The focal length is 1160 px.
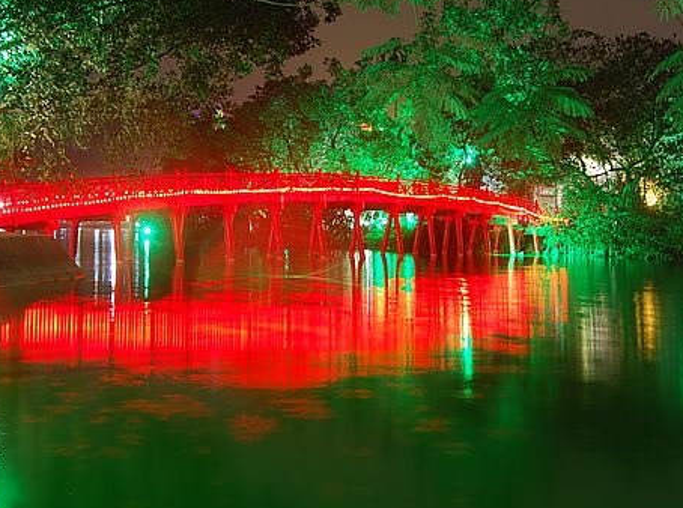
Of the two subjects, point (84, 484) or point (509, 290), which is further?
point (509, 290)

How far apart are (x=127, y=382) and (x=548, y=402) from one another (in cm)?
503

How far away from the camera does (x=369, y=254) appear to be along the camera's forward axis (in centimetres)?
5880

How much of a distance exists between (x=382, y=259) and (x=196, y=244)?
60.5 feet

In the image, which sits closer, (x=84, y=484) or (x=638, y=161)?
(x=84, y=484)

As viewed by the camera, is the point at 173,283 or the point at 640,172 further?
the point at 640,172

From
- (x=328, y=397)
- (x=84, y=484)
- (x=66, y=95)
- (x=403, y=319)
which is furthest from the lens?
(x=66, y=95)

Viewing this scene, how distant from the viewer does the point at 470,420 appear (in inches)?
482

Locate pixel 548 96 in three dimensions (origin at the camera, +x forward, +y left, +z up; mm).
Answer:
(6953, -1215, 924)

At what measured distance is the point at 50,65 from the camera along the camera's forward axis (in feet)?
88.3

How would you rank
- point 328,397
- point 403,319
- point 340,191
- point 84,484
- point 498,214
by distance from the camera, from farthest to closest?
point 498,214 → point 340,191 → point 403,319 → point 328,397 → point 84,484

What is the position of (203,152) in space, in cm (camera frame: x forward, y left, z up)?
(6003, 713, 525)

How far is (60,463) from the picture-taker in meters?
9.80

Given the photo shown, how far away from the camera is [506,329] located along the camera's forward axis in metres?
21.5

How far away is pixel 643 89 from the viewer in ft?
184

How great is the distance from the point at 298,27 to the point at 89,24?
667 cm

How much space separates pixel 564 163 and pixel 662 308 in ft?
93.1

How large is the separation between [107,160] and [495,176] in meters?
35.7

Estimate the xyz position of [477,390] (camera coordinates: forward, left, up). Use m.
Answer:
(14.22, -1.65, -1.66)

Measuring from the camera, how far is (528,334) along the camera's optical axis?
2074 cm

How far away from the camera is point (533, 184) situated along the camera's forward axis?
6435cm

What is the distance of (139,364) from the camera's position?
611 inches

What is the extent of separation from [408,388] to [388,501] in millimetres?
5454
